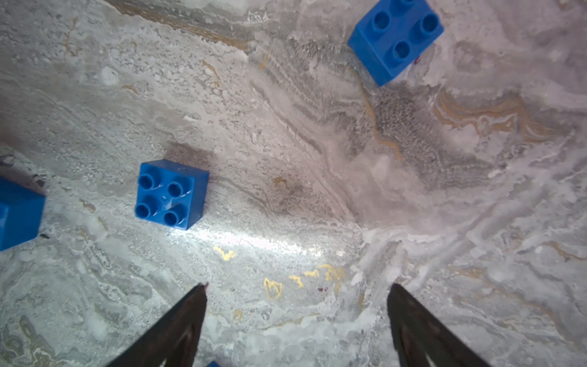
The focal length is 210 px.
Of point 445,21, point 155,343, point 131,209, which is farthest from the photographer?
point 131,209

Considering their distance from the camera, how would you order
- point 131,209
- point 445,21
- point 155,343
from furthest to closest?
point 131,209 > point 445,21 > point 155,343

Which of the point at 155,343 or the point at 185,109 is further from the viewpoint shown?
the point at 185,109

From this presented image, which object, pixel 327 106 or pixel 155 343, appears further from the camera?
pixel 327 106

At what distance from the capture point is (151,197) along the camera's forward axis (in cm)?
12.0

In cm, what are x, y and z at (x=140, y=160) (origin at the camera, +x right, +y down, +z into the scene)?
(-10.1, -1.2, 13.6)

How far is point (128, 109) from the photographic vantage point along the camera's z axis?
0.13 metres

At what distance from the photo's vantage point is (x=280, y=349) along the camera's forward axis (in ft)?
0.53

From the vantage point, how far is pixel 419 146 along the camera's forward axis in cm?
13.1

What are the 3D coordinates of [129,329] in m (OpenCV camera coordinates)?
(-0.128, 0.109, 0.160)

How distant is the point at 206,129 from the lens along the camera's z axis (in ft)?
0.43

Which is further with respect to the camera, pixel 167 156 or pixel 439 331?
pixel 167 156

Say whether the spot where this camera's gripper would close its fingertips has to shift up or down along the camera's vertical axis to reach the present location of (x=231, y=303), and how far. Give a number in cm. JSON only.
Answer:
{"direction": "down", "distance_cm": 3.6}

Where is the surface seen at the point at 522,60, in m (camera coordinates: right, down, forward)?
(0.135, -0.066, 0.121)

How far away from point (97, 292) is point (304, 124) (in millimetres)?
191

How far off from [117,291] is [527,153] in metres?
0.30

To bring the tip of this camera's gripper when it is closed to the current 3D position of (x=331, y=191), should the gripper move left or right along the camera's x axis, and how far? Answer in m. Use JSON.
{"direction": "right", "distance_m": 0.025}

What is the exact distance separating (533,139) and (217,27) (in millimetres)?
205

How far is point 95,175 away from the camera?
5.44 inches

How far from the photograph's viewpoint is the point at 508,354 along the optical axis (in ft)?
0.52

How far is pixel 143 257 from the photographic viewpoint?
14.8 centimetres

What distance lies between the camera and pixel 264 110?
129 mm

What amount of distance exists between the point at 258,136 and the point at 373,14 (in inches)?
3.34

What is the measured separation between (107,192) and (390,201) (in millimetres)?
192

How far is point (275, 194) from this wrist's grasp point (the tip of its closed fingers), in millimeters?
61

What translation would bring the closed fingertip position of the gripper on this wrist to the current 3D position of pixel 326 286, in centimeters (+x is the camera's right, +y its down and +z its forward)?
(2.3, 2.2, 5.5)

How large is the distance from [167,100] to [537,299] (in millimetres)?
287
